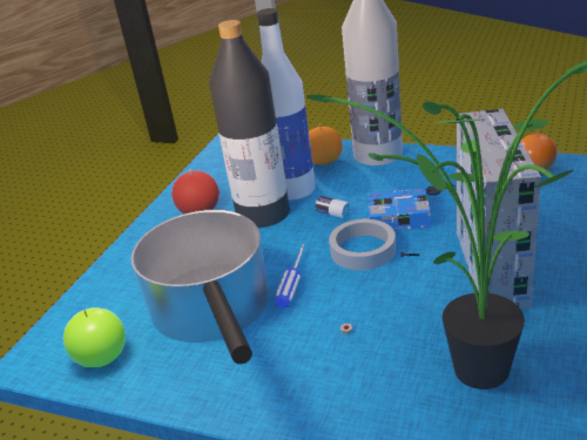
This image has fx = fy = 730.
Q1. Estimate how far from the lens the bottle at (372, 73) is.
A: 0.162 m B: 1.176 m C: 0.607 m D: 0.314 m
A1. B

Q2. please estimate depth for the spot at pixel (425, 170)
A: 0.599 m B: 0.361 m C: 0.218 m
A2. A

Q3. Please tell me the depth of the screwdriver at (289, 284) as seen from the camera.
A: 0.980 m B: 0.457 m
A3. A

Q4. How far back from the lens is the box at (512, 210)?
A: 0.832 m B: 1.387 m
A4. A

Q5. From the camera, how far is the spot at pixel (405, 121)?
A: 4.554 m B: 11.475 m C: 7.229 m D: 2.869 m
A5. D

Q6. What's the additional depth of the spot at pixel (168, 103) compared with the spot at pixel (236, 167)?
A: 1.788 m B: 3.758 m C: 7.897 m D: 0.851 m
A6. A

